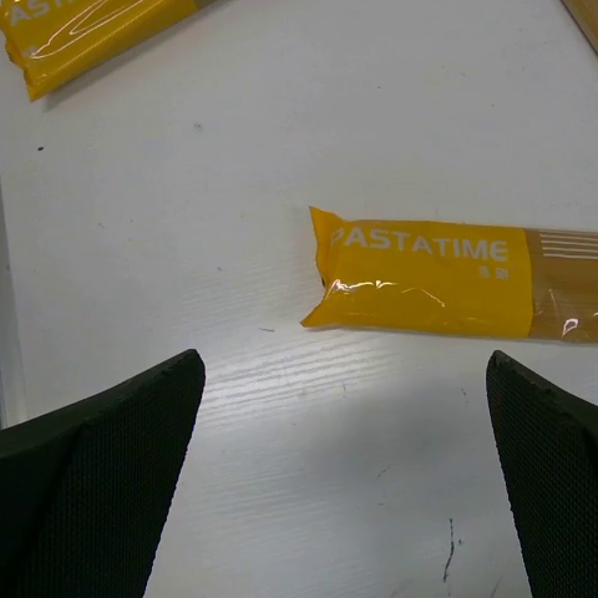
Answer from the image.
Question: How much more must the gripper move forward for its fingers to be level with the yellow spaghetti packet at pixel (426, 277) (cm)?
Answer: Approximately 13.7 cm.

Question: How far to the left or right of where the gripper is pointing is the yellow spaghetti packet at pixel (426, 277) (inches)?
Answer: It's 1.9 in right.

